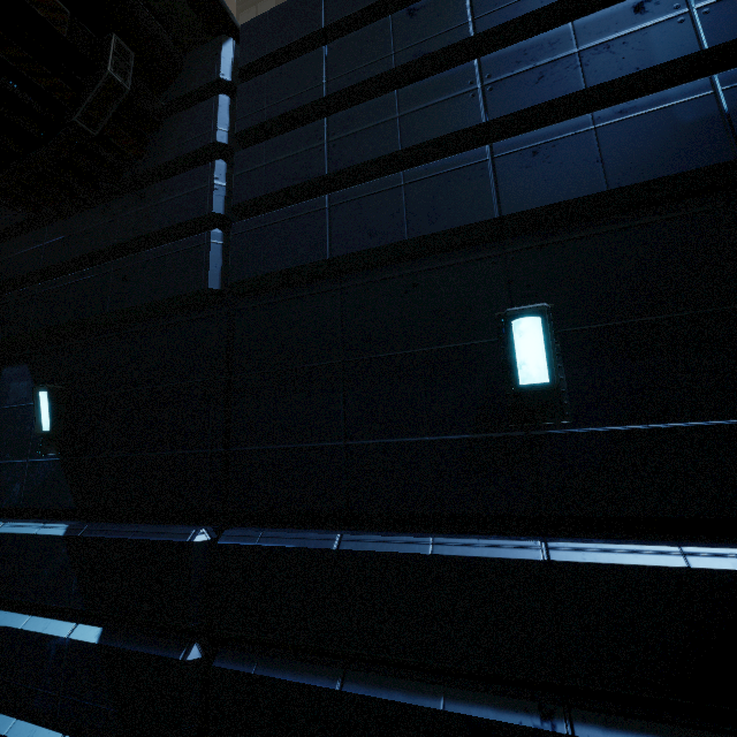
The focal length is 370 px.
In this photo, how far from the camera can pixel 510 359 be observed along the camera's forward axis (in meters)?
2.77

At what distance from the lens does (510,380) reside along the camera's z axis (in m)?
2.86

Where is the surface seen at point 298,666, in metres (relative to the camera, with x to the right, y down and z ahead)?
(-0.54, 2.32, 2.88)

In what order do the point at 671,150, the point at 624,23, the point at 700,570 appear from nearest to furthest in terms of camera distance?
the point at 700,570 < the point at 671,150 < the point at 624,23

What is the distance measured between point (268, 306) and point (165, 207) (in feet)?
6.56

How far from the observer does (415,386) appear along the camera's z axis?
313 cm

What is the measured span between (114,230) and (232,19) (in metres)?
3.08

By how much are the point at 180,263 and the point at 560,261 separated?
12.7 feet

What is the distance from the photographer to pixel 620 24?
289 cm

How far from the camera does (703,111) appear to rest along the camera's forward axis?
8.40 feet

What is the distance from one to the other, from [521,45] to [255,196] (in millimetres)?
2799

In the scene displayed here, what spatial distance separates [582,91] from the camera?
290cm

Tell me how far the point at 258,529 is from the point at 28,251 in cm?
543

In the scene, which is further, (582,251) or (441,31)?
(441,31)

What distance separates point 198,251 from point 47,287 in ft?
8.66

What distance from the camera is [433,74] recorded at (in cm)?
360

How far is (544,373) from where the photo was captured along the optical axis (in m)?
2.73

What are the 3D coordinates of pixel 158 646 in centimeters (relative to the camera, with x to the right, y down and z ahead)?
(-190, 252, 333)

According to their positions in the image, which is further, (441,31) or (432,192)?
(441,31)

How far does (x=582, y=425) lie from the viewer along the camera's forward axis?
2639 millimetres

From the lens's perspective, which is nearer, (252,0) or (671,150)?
(671,150)

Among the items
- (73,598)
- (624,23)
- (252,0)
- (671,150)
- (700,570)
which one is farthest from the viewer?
(252,0)

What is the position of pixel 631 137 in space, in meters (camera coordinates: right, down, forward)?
(1.92, -1.69, 2.70)
